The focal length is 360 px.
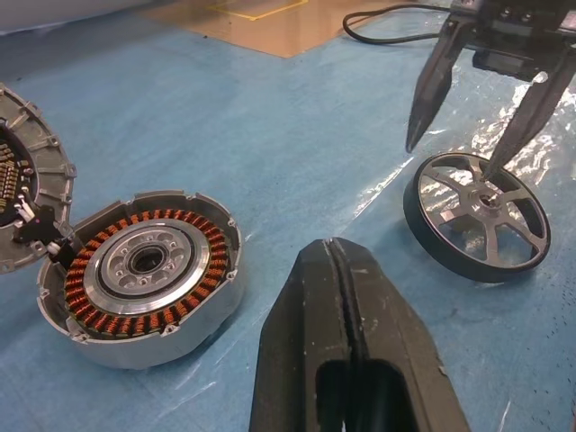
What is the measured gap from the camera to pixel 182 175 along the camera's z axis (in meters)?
0.27

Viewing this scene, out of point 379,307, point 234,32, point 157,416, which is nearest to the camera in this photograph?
point 379,307

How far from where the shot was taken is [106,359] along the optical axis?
146mm

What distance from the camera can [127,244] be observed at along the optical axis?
17.8 centimetres

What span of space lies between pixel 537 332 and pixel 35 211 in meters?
0.25

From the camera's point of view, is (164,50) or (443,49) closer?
(443,49)

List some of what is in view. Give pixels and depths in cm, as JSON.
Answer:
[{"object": "housing", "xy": [143, 269], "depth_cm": 17.1}, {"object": "rotor", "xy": [474, 218], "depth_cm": 19.7}]

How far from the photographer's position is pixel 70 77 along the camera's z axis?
1.273 ft

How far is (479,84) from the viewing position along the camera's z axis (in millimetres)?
382

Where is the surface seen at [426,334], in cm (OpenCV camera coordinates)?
(2.6, 2.2, 6.7)

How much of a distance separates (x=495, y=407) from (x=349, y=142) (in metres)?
0.21

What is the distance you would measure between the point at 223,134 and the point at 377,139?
133 millimetres

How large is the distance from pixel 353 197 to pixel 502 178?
9.3 centimetres

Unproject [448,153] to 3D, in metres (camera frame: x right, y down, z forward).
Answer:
(0.100, -0.042, 0.222)

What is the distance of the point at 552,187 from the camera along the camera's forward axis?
0.25 m

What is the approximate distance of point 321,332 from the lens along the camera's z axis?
2.42 inches

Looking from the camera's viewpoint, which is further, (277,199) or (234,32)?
(234,32)

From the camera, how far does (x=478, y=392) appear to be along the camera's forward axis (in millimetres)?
149
